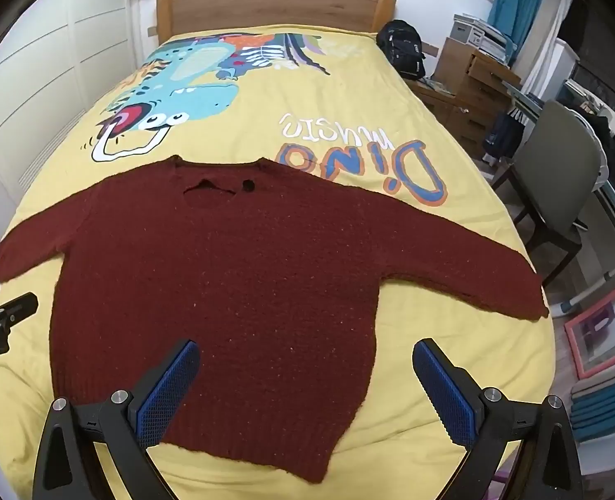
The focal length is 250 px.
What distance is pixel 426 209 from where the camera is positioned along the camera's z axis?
434 mm

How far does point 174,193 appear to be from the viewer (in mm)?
373

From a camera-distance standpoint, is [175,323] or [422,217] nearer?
[175,323]

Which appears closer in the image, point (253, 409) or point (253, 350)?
point (253, 409)

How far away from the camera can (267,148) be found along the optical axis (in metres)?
0.483

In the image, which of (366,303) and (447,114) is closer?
(366,303)

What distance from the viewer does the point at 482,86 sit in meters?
1.146

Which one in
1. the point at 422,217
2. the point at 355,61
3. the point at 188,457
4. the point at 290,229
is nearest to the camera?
the point at 188,457

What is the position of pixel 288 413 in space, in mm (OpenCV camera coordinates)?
(-22, 179, 237)

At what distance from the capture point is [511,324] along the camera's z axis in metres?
0.320

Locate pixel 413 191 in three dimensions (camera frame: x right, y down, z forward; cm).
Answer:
(20.2, -11.3, 45.0)

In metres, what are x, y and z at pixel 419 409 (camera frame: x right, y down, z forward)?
(0.142, 0.198, 0.251)

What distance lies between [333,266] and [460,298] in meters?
0.209

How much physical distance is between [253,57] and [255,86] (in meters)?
0.432

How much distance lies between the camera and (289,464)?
20.7 centimetres

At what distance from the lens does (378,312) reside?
318mm

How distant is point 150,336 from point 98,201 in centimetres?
30.6

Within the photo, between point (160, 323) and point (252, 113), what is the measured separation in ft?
1.765

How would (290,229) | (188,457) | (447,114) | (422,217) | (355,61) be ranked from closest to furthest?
(188,457) → (290,229) → (422,217) → (355,61) → (447,114)

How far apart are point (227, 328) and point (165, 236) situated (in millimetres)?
169

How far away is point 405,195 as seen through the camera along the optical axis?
0.441 m

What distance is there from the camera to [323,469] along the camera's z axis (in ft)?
0.679

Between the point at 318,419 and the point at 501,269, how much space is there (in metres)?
0.413
